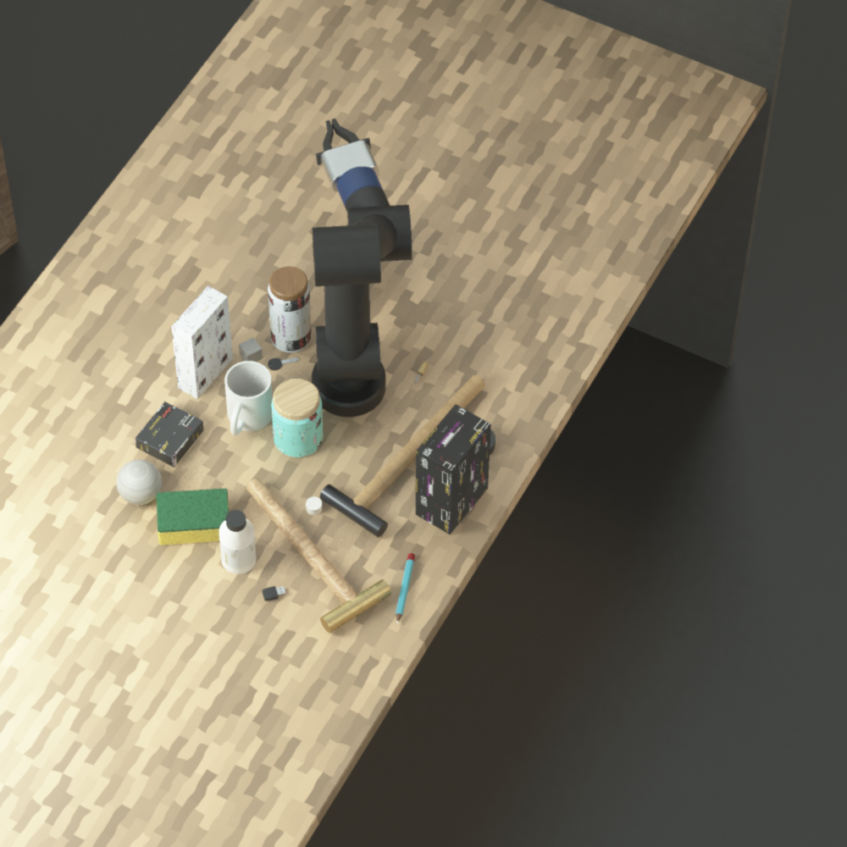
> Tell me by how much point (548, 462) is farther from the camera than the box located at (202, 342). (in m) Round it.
Approx. 1.0 m.
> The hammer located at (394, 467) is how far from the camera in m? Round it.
Approx. 4.3 m.
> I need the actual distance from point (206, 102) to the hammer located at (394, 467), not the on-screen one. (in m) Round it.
Approx. 0.8 m.
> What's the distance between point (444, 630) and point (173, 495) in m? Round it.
Approx. 1.0 m.
